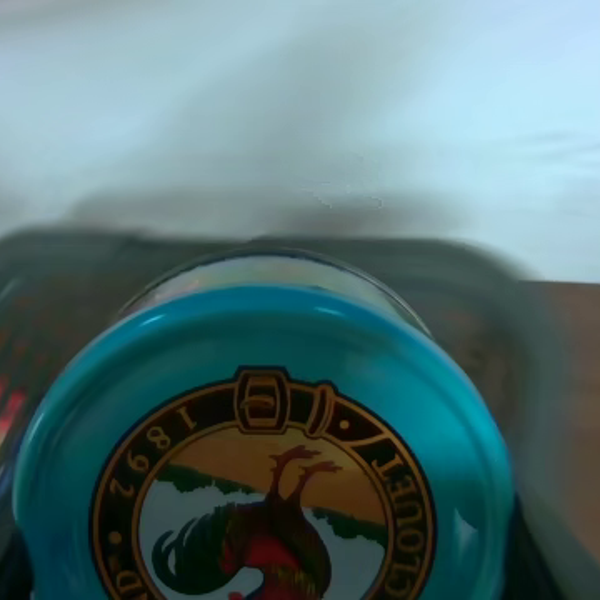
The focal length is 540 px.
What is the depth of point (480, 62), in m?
0.353
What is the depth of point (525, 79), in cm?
35.4
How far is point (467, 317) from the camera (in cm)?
29.6
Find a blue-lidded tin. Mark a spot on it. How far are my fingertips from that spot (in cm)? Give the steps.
Where the fingertips would meet: at (272, 497), depth ≈ 9.5 cm
Blue-lidded tin: at (265, 459), depth ≈ 7.4 cm
Ahead = object depth − fingertip depth = 7.4 − 9.5 = -2.1 cm
Right of the fingertips ≈ -0.1 cm
Down from the fingertips ≈ -1.3 cm
Total distance = √(ahead² + right² + down²) = √((-2.1)² + (-0.1)² + (-1.3)²) = 2.5 cm
